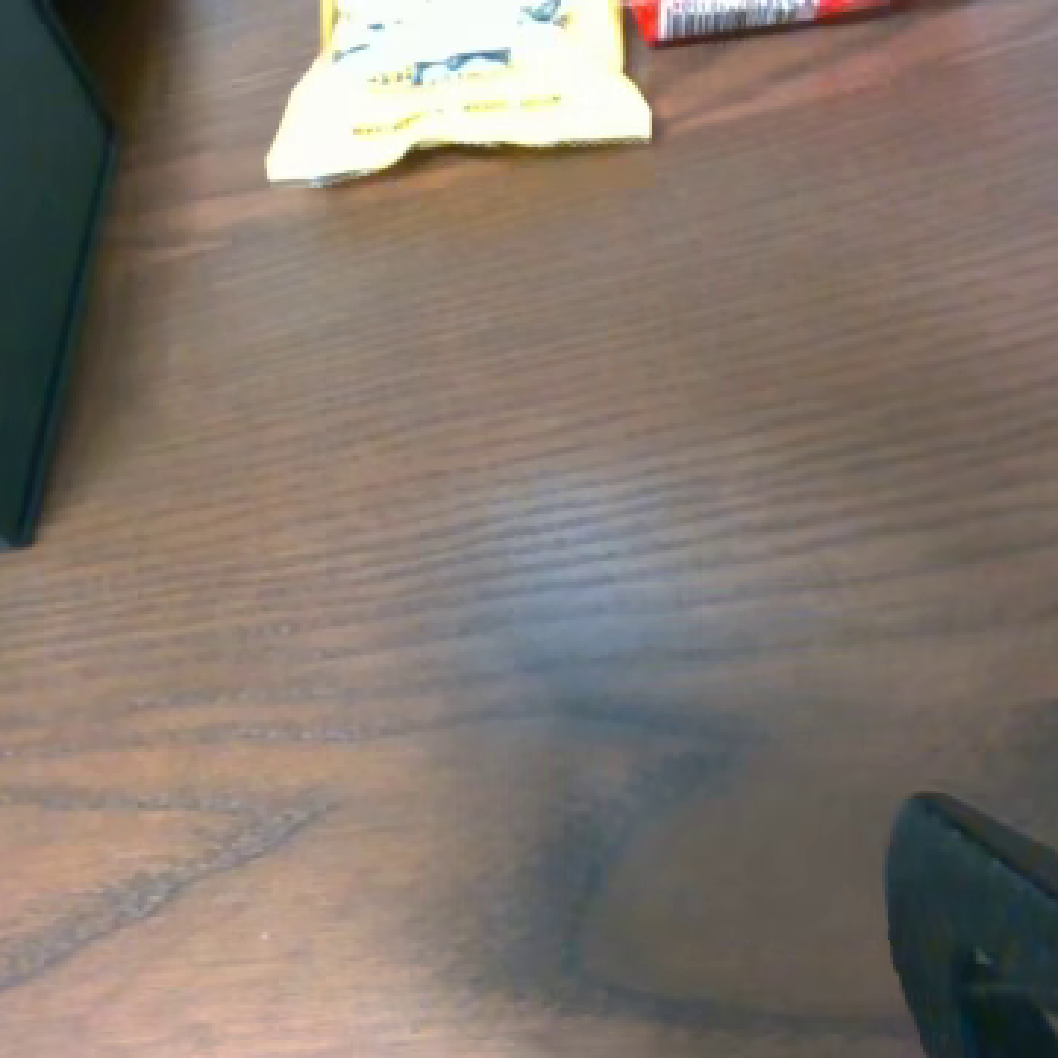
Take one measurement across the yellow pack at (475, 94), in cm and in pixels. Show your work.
Actual span ≈ 10.4 cm
Edge pixels: (289, 94), (642, 94)
Apparent span = 642 − 289 = 353 px
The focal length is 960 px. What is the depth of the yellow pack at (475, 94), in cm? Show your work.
Depth = focal length × actual span / apparent span = 960 × 10.4 / 353 = 28.3 cm
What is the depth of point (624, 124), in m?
0.266
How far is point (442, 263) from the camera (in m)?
0.270
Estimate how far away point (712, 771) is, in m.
0.182
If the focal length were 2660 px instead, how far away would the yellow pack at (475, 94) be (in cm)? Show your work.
Depth = focal length × actual span / apparent span = 2660 × 10.4 / 353 = 78.4 cm
